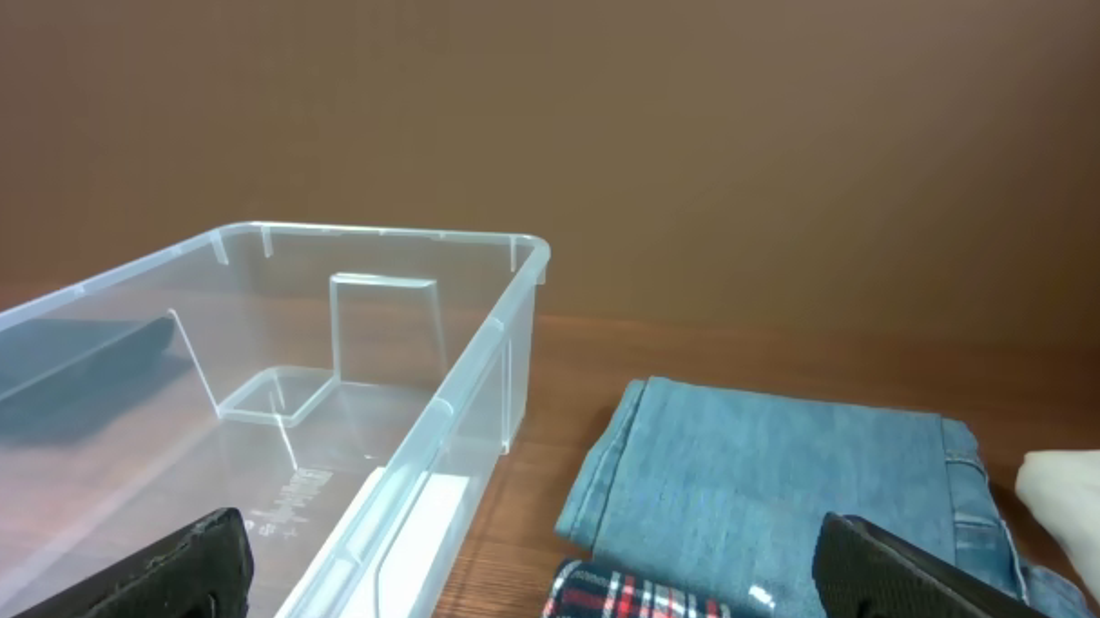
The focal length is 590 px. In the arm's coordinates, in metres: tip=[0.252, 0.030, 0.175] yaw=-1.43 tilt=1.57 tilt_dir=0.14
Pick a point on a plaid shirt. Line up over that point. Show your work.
Plaid shirt: at (678, 615)
Going straight down, the gripper lands: below the image
Gap right in the image ≈ 0.054 m
Gap up in the image ≈ 0.099 m
Image right, in the arm's axes = (cos(yaw), sin(yaw)) = (cos(-1.43), sin(-1.43)) = (0.140, -0.990)
Image up, in the arm's axes = (-sin(yaw), cos(yaw)) = (0.990, 0.140)
Move = gap right × image right + gap up × image up = 0.054 × (0.140, -0.990) + 0.099 × (0.990, 0.140) = (0.106, -0.040) m
Target = tip + move = (0.252, 0.030) + (0.106, -0.040) = (0.358, -0.010) m
Distance to move = √(0.106² + (-0.040)²) = 0.113 m
Lined up already (within 0.02 m)? 0.113 ≥ 0.02, so no
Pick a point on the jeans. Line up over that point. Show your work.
Jeans: at (791, 481)
Going straight down, the gripper lands: below the image
Gap right in the image ≈ 0.136 m
Gap up in the image ≈ 0.193 m
Image right, in the arm's axes = (cos(yaw), sin(yaw)) = (cos(-1.43), sin(-1.43)) = (0.140, -0.990)
Image up, in the arm's axes = (-sin(yaw), cos(yaw)) = (0.990, 0.140)
Move = gap right × image right + gap up × image up = 0.136 × (0.140, -0.990) + 0.193 × (0.990, 0.140) = (0.210, -0.108) m
Target = tip + move = (0.252, 0.030) + (0.210, -0.108) = (0.462, -0.078) m
Distance to move = √(0.210² + (-0.108)²) = 0.236 m
Lined up already (within 0.02 m)? 0.236 ≥ 0.02, so no
